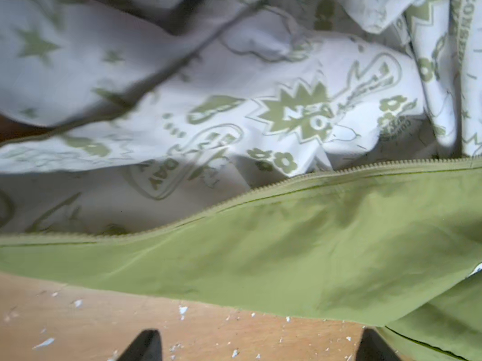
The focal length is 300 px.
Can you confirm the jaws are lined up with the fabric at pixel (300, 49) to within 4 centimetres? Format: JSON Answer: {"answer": false}
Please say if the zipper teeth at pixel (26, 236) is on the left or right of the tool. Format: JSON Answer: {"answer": "left"}
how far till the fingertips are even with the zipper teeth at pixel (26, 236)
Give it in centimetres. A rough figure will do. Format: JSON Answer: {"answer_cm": 6}
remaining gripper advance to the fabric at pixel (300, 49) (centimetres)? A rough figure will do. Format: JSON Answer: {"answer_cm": 8}
